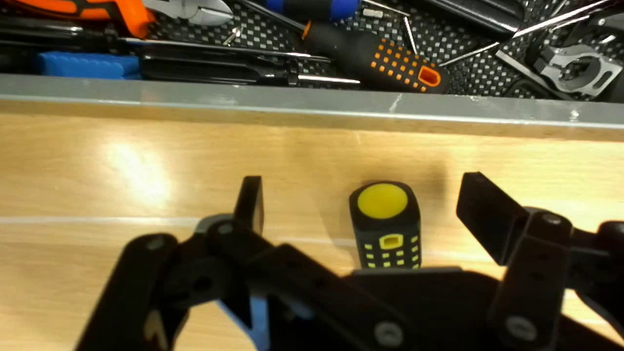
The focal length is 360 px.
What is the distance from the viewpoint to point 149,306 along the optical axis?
0.265 ft

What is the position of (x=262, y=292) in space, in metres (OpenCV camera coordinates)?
(-0.014, 0.031, 0.095)

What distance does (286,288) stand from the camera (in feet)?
0.271

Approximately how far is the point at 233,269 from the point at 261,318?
16mm

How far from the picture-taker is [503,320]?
69 millimetres

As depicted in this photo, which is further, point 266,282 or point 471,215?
point 471,215

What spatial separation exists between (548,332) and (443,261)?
153 millimetres

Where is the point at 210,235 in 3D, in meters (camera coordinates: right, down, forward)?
(-0.031, 0.018, 0.110)

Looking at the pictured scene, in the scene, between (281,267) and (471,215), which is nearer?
(281,267)

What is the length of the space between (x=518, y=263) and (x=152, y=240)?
99mm

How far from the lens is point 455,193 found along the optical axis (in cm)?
19.8

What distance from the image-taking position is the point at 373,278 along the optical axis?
3.69 inches

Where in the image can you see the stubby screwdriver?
[385,225]

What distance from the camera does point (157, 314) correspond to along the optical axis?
7.9 cm

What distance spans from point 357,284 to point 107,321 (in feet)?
0.177

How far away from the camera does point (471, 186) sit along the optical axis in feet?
0.495

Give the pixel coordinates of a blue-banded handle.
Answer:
[312,7]

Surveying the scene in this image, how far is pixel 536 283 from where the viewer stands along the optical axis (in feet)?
0.264
